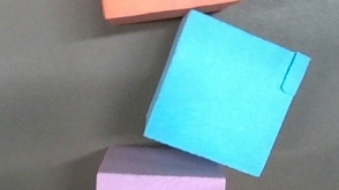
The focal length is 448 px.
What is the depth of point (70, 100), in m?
0.261
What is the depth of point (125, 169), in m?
0.215
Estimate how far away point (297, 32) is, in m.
0.258
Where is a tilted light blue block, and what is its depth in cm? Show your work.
Position in the image: (226, 93)
Endpoints: (200, 156), (249, 34)
Apparent span = √((249 − 200)² + (156 − 34)²) = 131 px
Physical span ≈ 6.0 cm
Depth = focal length × physical span ÷ apparent span = 448 × 6.0 ÷ 131 = 20.5 cm
